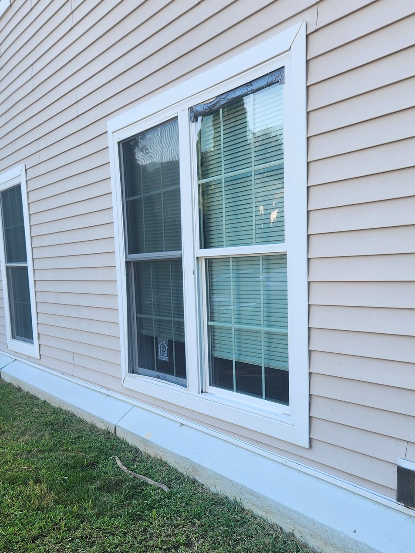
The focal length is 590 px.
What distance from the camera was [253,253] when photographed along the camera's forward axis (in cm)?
313

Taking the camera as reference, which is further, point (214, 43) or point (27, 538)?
point (214, 43)

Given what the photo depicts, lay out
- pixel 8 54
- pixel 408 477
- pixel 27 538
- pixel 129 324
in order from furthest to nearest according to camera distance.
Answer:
pixel 8 54
pixel 129 324
pixel 27 538
pixel 408 477

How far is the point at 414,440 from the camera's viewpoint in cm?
226

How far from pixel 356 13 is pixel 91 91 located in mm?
2645

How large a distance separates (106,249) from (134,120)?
1010mm

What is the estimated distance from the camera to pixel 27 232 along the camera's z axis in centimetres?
616

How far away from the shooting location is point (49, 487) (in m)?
3.33

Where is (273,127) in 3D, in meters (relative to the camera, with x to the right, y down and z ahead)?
(0.33, -0.72, 3.02)

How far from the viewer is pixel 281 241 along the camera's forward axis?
2.98 meters

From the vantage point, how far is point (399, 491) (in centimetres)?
228

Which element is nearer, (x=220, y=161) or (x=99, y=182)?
(x=220, y=161)

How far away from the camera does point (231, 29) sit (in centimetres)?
324

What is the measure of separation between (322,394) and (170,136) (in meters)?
1.98

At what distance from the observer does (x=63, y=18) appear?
508cm

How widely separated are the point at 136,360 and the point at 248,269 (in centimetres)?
152

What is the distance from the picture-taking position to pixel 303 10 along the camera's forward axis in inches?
110

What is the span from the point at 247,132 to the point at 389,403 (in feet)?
5.27

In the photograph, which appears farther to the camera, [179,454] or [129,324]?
[129,324]

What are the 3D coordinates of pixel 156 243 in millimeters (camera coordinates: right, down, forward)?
(-339, -209, 4046)

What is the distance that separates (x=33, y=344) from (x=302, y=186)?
14.4 feet

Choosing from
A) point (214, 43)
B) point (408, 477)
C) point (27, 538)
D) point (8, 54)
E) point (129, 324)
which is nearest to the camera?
point (408, 477)

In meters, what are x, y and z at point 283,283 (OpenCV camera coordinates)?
(0.38, 0.04, 2.98)
